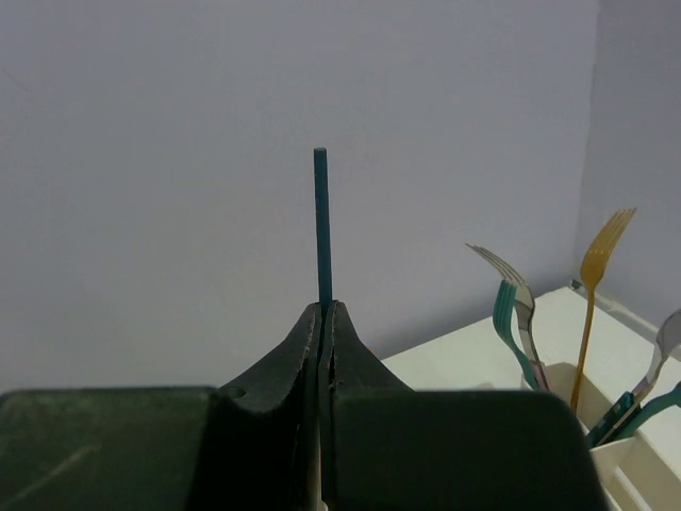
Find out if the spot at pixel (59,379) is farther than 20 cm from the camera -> yes
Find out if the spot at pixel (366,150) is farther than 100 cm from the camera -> no
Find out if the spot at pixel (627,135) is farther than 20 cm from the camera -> yes
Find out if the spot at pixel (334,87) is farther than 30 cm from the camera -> yes
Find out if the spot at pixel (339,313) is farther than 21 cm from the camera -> no
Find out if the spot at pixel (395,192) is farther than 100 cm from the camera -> no
